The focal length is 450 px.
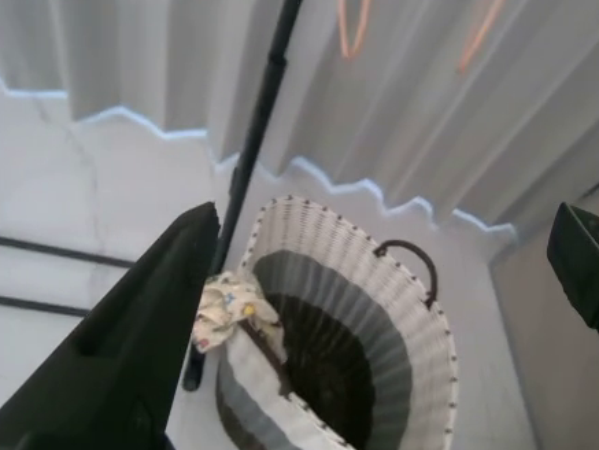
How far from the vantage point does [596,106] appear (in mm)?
1163

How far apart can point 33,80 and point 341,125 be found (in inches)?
34.75

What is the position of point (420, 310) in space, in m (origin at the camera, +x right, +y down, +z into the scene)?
(0.227, 0.160, 0.805)

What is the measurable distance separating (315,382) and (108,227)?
66.6 cm

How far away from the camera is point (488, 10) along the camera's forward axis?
100.9 cm

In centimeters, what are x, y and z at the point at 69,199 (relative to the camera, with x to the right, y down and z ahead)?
(-59.2, -6.6, 122.1)

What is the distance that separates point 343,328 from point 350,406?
7.41 inches

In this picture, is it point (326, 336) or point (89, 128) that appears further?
point (89, 128)

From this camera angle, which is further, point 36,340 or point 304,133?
point 304,133

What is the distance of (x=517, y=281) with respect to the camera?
140.9 cm

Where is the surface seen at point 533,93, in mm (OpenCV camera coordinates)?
(647, -362, 1149)

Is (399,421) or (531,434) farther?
(531,434)

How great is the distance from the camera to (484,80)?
1.147 m

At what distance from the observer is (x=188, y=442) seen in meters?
0.969

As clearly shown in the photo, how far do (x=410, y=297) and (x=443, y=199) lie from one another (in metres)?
0.806

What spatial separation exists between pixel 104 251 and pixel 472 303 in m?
1.110

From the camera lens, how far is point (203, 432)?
989mm

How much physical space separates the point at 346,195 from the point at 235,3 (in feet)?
2.251

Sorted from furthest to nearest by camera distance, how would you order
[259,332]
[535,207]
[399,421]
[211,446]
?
1. [535,207]
2. [211,446]
3. [399,421]
4. [259,332]

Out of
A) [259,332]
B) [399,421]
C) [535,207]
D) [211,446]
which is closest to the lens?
[259,332]

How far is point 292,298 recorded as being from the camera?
1.056 metres

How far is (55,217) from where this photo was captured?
1.184 metres

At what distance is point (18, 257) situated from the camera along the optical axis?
3.602 feet
